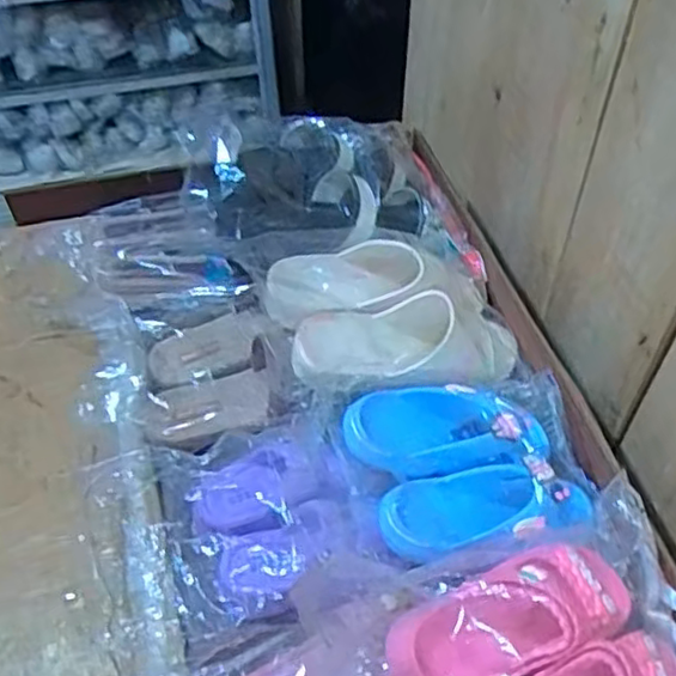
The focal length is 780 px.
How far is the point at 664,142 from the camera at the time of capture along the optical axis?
0.672 metres

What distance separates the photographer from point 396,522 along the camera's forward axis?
24.80 inches

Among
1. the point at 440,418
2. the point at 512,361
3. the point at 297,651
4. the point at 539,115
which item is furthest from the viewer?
the point at 539,115

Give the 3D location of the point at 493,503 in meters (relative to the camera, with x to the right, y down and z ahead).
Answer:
(0.148, 0.157, 0.715)

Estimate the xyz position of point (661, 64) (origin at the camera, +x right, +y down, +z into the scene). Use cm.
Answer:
(28.3, -23.8, 66.9)

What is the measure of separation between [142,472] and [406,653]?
294 mm

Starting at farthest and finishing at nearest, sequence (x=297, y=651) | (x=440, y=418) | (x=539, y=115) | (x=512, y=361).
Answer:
(x=539, y=115)
(x=512, y=361)
(x=440, y=418)
(x=297, y=651)

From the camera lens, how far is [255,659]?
62.8cm

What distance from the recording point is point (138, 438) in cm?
75.3

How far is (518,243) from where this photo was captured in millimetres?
996

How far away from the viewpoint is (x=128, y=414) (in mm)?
775

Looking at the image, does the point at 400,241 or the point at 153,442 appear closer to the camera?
the point at 153,442

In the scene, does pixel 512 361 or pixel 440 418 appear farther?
pixel 512 361

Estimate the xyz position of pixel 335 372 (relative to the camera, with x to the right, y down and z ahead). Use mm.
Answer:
(-1, 34, 727)

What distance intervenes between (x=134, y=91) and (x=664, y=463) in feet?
5.012

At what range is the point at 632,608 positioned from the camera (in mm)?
614

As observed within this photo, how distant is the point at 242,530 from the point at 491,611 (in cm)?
24.5

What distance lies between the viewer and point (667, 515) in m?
0.767

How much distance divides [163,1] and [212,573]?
1473mm

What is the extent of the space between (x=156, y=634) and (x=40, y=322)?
39.1 cm

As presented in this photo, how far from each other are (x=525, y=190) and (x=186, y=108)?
120.8 cm

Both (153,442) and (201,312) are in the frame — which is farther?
(201,312)

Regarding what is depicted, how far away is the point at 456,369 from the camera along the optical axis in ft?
2.486
